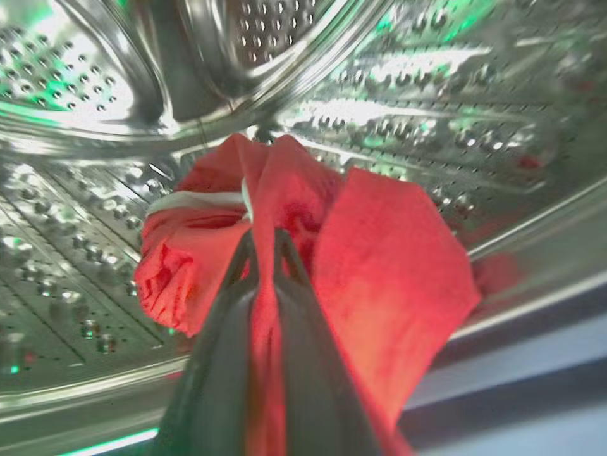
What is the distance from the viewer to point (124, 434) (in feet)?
0.418

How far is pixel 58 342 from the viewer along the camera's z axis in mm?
153

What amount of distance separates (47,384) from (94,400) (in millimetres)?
23

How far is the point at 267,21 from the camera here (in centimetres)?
28.4

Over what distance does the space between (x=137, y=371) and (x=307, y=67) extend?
1.026ft

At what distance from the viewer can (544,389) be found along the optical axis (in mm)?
114

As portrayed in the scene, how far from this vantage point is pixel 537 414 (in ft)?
0.363

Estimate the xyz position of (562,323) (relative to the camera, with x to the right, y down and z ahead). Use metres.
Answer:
(0.091, 0.034, 0.117)

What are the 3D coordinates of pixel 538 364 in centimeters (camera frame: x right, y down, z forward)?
(8.3, 4.8, 11.7)

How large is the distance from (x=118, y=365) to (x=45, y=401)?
0.032 m

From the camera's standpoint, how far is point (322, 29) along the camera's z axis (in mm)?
303

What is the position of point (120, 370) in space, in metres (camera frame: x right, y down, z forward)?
(-0.090, 0.071, 0.146)

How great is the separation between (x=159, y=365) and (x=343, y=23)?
32.6 cm

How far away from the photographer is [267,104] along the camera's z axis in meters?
0.350

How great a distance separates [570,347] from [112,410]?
182mm

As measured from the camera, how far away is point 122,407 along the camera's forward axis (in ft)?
0.437

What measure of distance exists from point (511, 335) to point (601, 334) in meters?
0.026

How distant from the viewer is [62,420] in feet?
0.400
